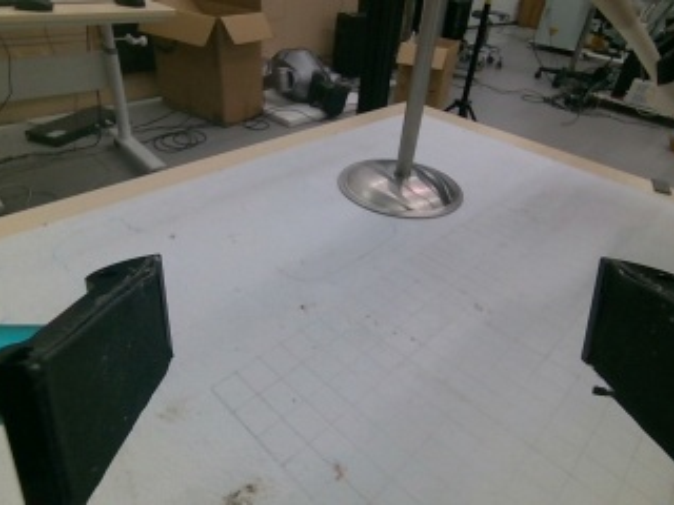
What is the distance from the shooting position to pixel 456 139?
2.326 feet

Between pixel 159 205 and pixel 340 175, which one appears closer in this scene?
pixel 159 205

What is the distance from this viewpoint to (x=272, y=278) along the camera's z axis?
39.4cm

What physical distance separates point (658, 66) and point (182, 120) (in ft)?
7.37

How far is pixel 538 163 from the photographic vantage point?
66.4cm

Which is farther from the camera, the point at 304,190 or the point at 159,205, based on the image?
the point at 304,190

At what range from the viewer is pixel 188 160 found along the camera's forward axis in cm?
195.0

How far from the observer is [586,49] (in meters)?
3.70

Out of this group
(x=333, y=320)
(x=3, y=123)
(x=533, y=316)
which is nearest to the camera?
(x=333, y=320)

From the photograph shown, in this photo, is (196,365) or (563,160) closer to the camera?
(196,365)

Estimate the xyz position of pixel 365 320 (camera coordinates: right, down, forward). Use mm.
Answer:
(22, 54, 361)

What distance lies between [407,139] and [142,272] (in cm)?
47.4

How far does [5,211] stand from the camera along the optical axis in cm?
152.5

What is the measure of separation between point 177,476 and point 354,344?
5.76 inches

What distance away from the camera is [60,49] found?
1890 mm

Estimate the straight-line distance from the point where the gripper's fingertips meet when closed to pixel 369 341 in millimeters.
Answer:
238

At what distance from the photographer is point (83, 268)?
0.38 metres

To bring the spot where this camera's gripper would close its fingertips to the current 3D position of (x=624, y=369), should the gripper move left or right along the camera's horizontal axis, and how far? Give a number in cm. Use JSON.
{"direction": "right", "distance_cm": 4.4}

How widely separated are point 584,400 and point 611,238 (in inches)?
10.09

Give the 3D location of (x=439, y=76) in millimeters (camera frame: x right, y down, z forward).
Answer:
(580, -1002, 2603)

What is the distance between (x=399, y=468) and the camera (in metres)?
0.26

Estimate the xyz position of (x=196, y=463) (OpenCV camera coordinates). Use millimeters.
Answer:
(-79, 119, 255)

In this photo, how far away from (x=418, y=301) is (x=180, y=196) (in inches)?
11.04

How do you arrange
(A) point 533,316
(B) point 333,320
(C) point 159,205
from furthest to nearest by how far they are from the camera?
(C) point 159,205 → (A) point 533,316 → (B) point 333,320

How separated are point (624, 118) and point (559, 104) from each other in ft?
1.37

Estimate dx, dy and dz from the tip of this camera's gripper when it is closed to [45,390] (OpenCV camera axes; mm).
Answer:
(-43, 9, -60)

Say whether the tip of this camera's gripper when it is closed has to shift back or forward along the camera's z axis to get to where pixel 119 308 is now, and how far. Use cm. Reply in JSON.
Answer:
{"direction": "back", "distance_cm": 4.4}
